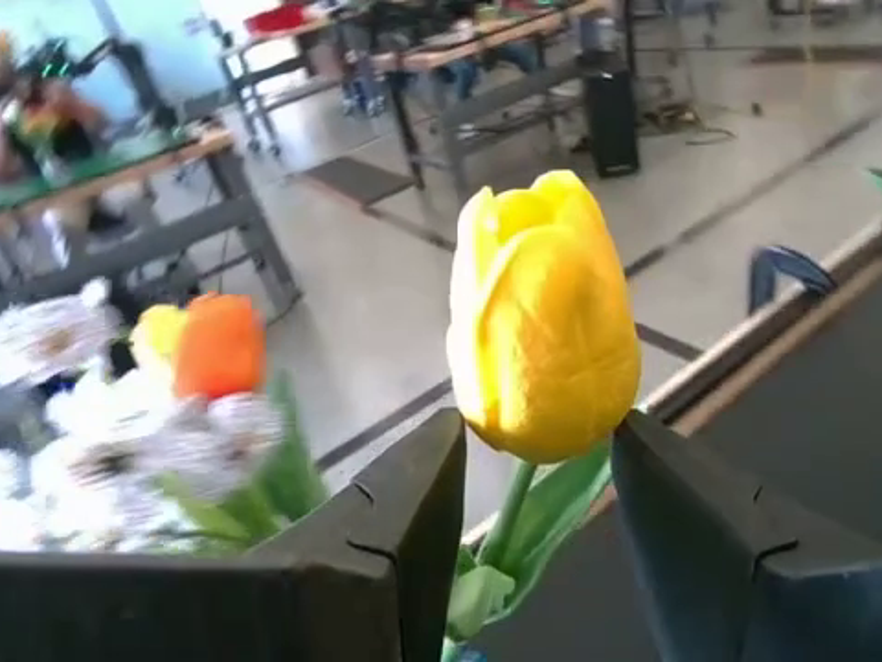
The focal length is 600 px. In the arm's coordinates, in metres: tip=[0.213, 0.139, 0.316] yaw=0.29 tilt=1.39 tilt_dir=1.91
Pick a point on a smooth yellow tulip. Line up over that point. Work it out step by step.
Smooth yellow tulip: at (541, 341)
Going straight down, the gripper lands at: (545, 440)
Gap right in the picture ≈ 0.003 m
Gap up in the picture ≈ -0.005 m (as if seen from straight overhead; perspective puts the point's pixel above the landing spot)
Picture right, in the arm's axes = (cos(yaw), sin(yaw)) = (cos(0.29), sin(0.29)) = (0.958, 0.286)
Picture up, in the arm's axes = (-sin(yaw), cos(yaw)) = (-0.286, 0.958)
Move = gap right × picture right + gap up × picture up = 0.003 × (0.958, 0.286) + (-0.005) × (-0.286, 0.958) = (0.004, -0.004) m
Goal = tip + move = (0.213, 0.139) + (0.004, -0.004) = (0.217, 0.135) m
Distance to move = √(0.004² + (-0.004)²) = 0.006 m
Lined up before the move (within 0.02 m)? 0.006 < 0.02, so yes
